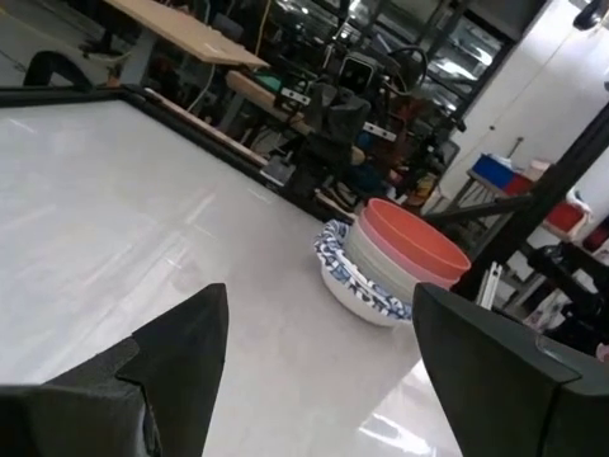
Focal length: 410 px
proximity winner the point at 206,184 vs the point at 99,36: The point at 206,184.
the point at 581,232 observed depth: 357.0 centimeters.
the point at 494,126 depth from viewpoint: 385.7 centimeters.
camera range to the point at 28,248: 30.0 centimeters.
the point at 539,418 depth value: 6.3 centimeters.
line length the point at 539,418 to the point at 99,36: 438.7 centimeters.
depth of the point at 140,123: 68.1 centimeters.
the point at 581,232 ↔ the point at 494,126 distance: 118.4 centimeters.
